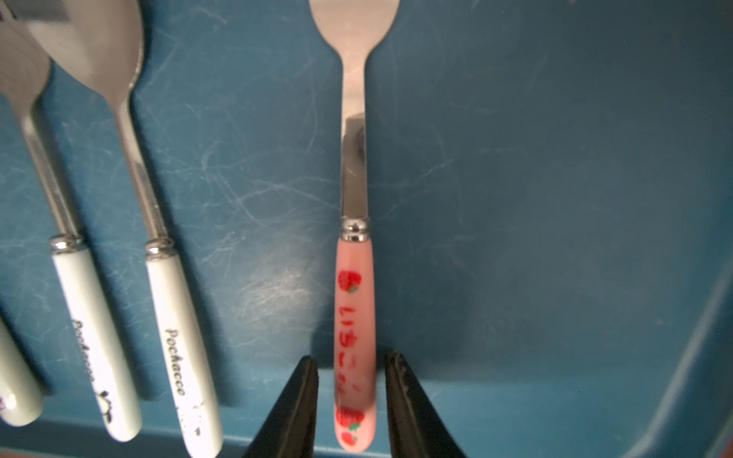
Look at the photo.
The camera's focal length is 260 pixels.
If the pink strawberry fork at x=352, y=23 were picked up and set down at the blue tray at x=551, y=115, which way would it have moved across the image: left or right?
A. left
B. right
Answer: B
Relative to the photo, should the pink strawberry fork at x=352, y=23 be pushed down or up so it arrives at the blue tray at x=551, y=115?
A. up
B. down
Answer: B
